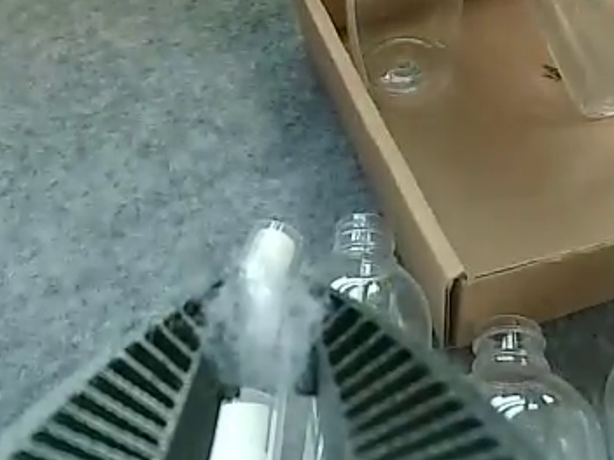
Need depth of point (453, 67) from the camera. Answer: 310 mm.
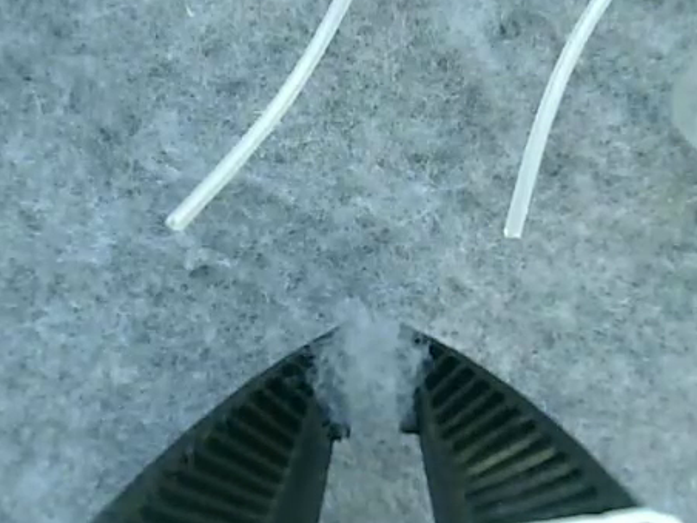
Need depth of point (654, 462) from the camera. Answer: 130 mm.
